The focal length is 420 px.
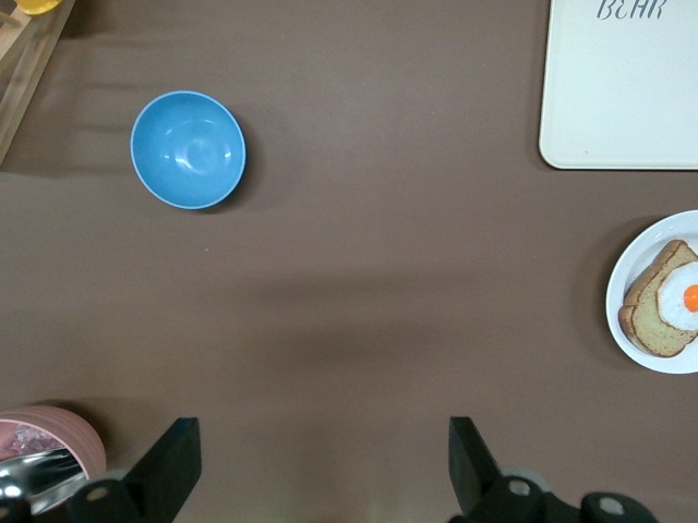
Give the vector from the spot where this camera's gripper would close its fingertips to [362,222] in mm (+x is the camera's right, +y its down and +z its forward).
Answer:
(24, -120, 396)

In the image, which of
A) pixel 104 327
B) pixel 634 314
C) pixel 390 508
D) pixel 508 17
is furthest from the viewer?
pixel 390 508

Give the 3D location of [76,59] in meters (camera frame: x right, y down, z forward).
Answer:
(-0.344, -0.259, 0.522)

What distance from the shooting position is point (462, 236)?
0.564 metres

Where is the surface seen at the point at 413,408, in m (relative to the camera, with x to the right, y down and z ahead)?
(0.089, 0.205, 0.610)

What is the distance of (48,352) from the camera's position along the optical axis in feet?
1.948

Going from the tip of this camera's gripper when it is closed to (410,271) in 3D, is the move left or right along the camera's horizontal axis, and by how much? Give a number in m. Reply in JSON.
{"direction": "right", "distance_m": 0.089}

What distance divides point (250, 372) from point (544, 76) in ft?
1.811

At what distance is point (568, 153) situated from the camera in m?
0.541

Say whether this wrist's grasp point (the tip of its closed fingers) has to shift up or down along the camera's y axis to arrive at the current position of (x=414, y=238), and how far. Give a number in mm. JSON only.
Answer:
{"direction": "up", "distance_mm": 100}

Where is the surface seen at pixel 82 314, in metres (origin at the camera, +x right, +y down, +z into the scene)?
(-0.376, 0.067, 0.583)

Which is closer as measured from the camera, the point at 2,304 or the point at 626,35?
the point at 626,35

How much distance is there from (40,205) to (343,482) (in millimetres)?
575

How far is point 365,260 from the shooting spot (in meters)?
0.570

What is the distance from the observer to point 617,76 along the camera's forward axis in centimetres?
52.4

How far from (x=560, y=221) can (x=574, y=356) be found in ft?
0.641

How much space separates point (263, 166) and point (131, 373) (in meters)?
0.351

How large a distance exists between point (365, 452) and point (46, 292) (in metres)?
0.505

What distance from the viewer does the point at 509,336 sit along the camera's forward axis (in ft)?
1.936

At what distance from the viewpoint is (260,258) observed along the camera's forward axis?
569 millimetres

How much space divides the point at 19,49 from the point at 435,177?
523 millimetres

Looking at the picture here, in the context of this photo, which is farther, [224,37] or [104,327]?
[104,327]

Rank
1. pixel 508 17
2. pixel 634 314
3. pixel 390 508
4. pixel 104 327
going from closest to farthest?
pixel 508 17
pixel 634 314
pixel 104 327
pixel 390 508

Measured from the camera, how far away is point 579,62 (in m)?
0.522

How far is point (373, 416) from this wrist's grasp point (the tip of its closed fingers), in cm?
47.6

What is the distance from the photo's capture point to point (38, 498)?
58.9 centimetres

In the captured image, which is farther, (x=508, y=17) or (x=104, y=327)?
(x=104, y=327)
